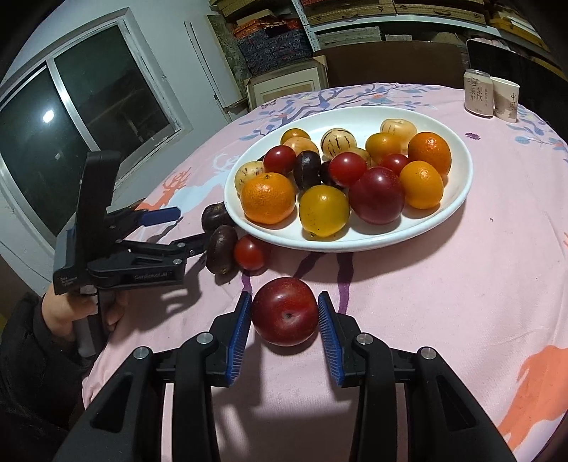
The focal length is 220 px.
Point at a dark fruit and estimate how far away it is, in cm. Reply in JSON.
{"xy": [219, 262], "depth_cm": 16.4}
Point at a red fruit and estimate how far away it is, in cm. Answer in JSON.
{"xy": [284, 307], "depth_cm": 10.8}
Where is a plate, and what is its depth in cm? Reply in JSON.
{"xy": [364, 121], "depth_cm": 25.9}
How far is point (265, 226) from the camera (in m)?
0.18
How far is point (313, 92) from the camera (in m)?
0.53
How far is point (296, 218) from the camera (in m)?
0.19
